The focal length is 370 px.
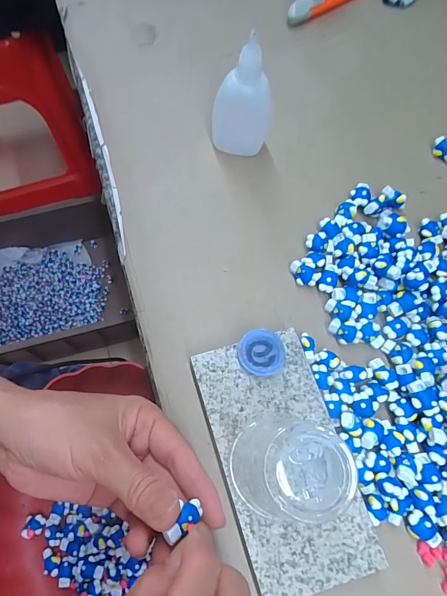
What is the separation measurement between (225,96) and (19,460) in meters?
0.28

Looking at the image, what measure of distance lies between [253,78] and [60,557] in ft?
1.34

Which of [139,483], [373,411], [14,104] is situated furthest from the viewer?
[14,104]

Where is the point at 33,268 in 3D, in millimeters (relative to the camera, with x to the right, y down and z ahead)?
(-527, -77, 995)

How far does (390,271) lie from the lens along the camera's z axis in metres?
0.28

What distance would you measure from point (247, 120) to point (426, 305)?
19.1 centimetres

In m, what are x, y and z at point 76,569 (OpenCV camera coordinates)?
(-0.126, 0.234, 0.291)

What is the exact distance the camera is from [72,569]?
290mm

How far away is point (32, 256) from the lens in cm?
101.0

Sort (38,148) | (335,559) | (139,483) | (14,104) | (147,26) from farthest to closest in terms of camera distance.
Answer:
1. (38,148)
2. (14,104)
3. (147,26)
4. (335,559)
5. (139,483)

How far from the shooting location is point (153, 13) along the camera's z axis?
1.292 ft

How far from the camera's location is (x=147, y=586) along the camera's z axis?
144mm

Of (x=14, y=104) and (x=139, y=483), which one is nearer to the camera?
(x=139, y=483)

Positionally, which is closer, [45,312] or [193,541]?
[193,541]

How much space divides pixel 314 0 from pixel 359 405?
39.5 cm

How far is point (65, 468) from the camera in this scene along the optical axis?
17.3 centimetres

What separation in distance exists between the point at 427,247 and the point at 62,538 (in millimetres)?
379

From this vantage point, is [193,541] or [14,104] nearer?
[193,541]

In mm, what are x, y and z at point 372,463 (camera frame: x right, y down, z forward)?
(93, 105, 236)

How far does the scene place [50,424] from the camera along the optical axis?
0.18 metres

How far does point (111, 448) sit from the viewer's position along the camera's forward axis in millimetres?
178

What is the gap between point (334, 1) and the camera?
41.5 cm

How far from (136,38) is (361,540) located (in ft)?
1.55
